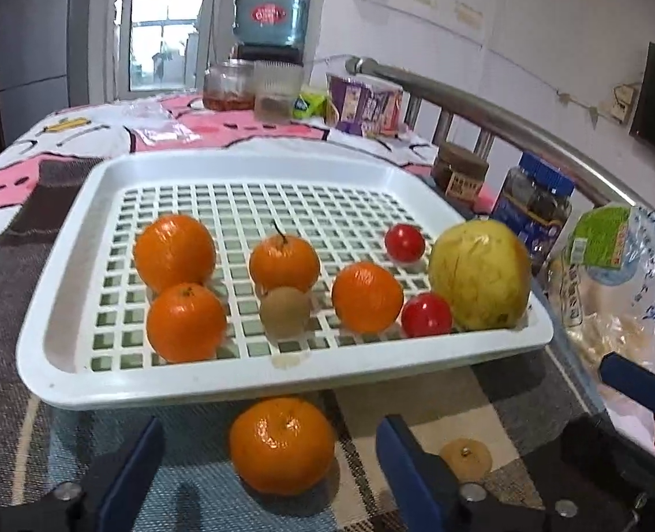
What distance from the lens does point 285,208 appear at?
0.29m

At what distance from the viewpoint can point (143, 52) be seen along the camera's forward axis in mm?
2212

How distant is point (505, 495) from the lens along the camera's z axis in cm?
13.8

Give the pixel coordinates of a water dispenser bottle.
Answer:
[272, 4]

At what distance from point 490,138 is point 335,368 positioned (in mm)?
646

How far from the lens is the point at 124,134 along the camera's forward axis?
0.43m

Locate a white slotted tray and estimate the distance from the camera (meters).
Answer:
(84, 298), 0.162 meters

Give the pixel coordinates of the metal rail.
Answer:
(534, 119)

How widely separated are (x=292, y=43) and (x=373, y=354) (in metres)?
1.26

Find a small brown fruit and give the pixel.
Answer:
(465,457)

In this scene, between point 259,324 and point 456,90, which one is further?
point 456,90

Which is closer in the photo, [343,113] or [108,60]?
[343,113]

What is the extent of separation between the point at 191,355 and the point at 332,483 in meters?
0.08

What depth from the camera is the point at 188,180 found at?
11.81 inches

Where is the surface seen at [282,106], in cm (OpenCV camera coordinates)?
(-6.7, -27.7, 56.6)

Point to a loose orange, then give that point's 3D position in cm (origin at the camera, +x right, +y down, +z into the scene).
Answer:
(281, 452), at (-1.4, 6.4, 11.0)

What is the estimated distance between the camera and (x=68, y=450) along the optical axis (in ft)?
0.34

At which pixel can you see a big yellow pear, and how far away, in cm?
(479,275), 18.8 cm

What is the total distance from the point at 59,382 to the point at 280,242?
0.13m

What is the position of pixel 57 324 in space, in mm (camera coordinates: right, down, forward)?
(-123, 22, 126)

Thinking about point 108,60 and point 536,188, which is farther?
point 108,60

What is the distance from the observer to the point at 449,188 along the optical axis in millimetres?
438

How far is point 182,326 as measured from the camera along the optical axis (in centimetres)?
13.6
